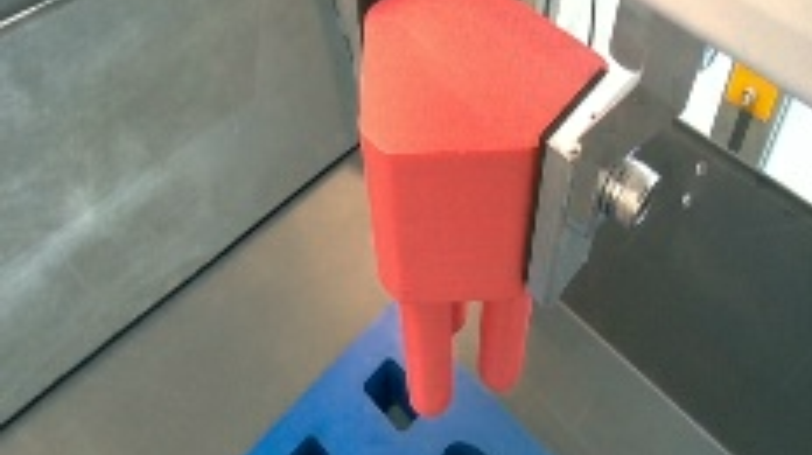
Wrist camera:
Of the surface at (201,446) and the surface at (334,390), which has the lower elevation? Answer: the surface at (201,446)
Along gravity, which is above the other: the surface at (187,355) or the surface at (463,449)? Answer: the surface at (463,449)
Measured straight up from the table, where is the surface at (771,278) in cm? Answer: 11.1 cm
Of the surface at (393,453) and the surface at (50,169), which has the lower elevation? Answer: the surface at (393,453)
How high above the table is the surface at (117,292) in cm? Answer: 2.1 cm
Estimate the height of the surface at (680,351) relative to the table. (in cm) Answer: 3.5 cm
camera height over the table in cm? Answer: 37.9 cm
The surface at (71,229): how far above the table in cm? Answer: 5.9 cm
